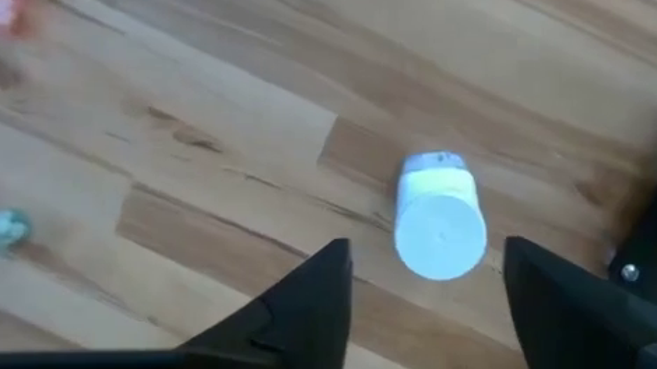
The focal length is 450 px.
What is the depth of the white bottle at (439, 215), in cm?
18.9
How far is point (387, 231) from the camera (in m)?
0.28
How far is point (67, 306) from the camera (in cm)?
30.4
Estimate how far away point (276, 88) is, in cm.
26.9
